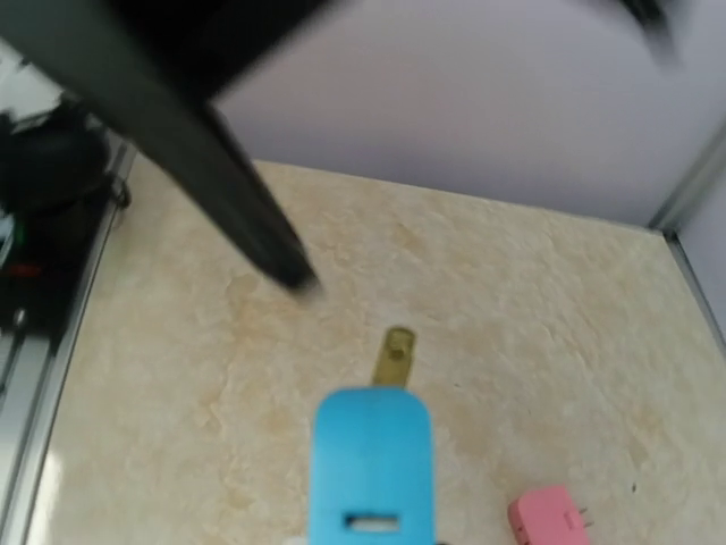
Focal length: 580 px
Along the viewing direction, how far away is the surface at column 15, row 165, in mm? Its depth is about 371mm.
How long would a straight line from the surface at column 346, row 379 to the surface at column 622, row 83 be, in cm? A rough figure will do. About 48cm apart.
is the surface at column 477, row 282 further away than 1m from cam Nope.
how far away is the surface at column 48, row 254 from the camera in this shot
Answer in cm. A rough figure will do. About 47cm.
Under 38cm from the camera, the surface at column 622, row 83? Nope.
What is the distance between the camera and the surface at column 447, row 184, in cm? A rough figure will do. That's 75cm.
